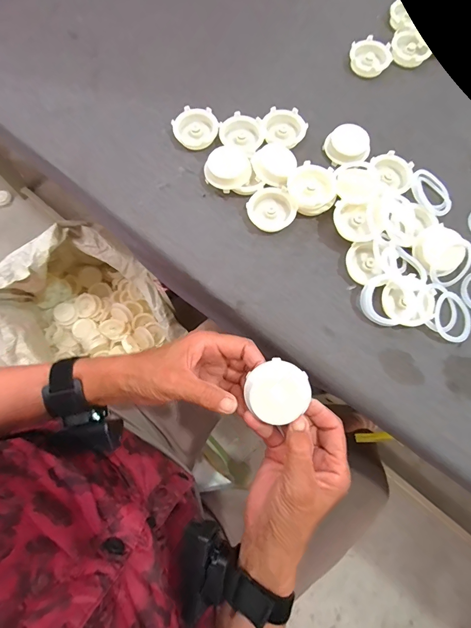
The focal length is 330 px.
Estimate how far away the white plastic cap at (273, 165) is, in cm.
41.1
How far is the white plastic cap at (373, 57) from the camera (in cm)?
47.9
